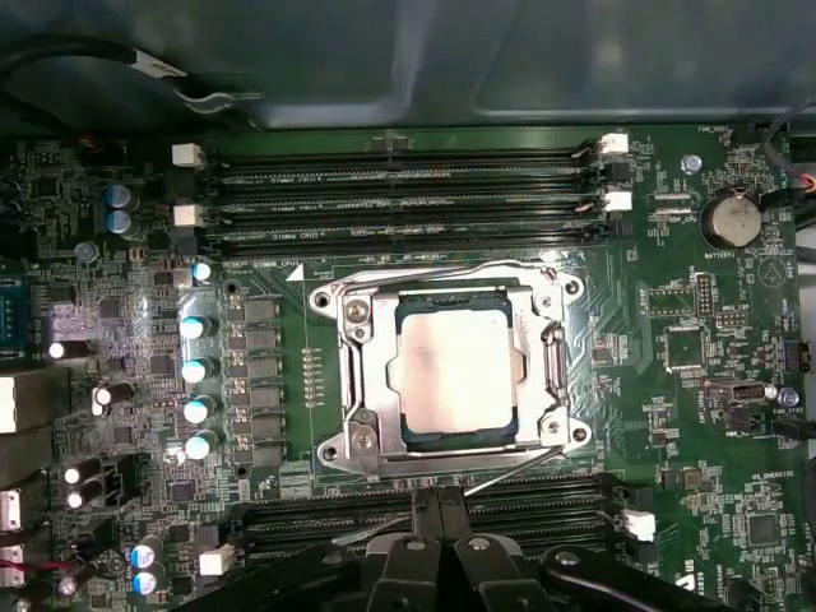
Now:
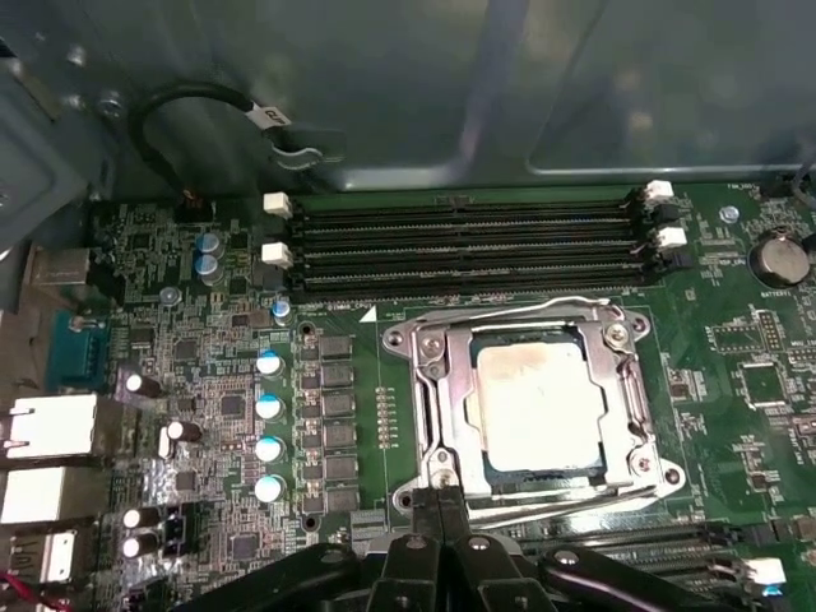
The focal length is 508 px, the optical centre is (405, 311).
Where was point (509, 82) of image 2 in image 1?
[438, 36]
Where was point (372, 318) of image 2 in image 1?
[299, 276]
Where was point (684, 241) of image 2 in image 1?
[628, 207]
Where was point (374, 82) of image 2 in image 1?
[276, 34]
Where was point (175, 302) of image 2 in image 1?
[92, 258]
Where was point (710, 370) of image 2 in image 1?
[636, 334]
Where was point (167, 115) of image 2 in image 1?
[37, 69]
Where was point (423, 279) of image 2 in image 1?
[353, 238]
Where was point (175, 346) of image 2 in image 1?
[98, 304]
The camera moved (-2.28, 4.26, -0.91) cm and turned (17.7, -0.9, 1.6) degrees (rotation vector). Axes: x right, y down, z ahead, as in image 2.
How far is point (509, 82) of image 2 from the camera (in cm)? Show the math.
Same point in image 1: (438, 36)
Lens distortion: small
With the camera's turn undone = (438, 36) rotated by (-17.7, 0.9, -1.6) degrees = (437, 214)
Shift in y = 214 - 82 = 132 px
Pixels from centre = 214 - 311 = -97 px
Depth = (focal length × move down - pixels from centre × move ahead) / shift = (508 × 4.26 - (-97) × (-0.91)) / 132 = (2164.08 - 88.27) / 132 = 2075.81 / 132 = 15.7 cm
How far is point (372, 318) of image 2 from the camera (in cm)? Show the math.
Same point in image 1: (299, 276)
Lens distortion: small
With the camera's turn undone = (299, 276) rotated by (-17.7, 0.9, -1.6) degrees = (306, 438)
Shift in y = 438 - 318 = 120 px
Pixels from centre = 438 - 311 = 127 px
Depth = (focal length × move down - pixels from centre × move ahead) / shift = (508 × 4.26 - 127 × (-0.91)) / 120 = (2164.08 - (-115.57)) / 120 = 2279.65 / 120 = 19.0 cm
